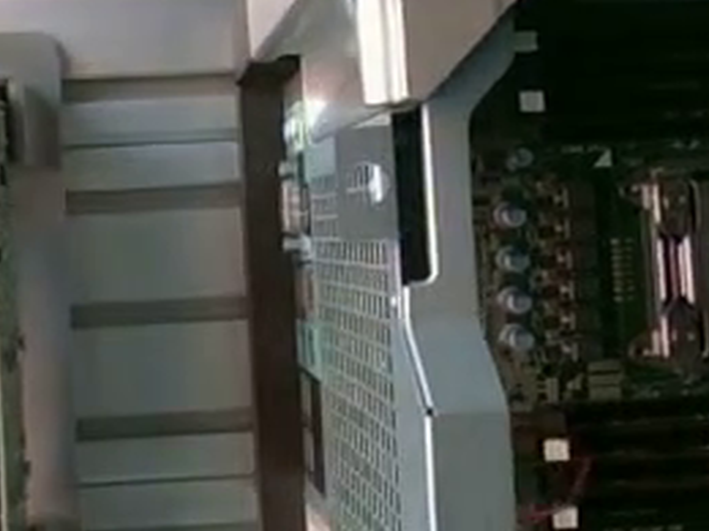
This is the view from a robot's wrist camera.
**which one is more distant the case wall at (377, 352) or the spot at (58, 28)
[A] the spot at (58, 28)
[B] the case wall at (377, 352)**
A

